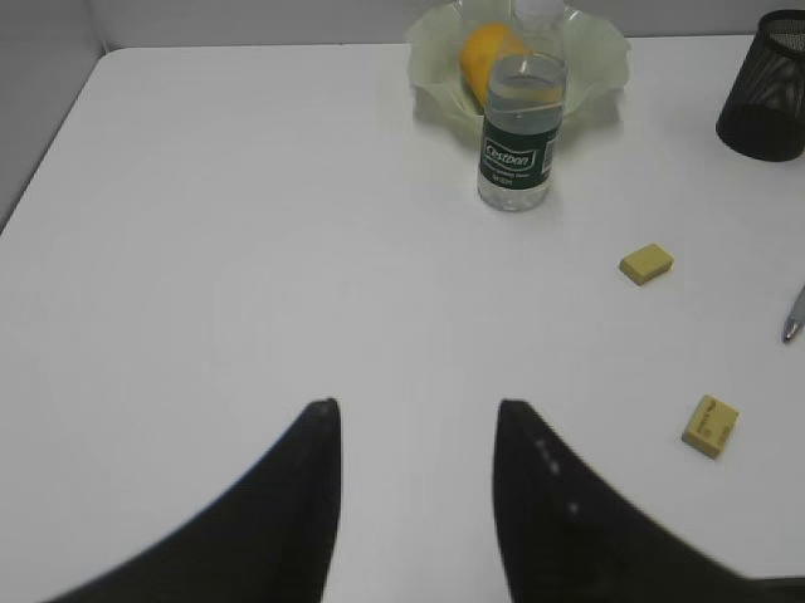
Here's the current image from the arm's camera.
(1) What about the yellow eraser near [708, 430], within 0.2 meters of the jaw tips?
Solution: No.
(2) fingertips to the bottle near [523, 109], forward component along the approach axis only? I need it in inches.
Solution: 13.9 inches.
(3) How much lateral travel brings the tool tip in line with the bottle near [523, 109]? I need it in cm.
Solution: Right by 8.2 centimeters.
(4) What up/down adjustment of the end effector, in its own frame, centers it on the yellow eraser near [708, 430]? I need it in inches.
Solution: Down by 5.6 inches.
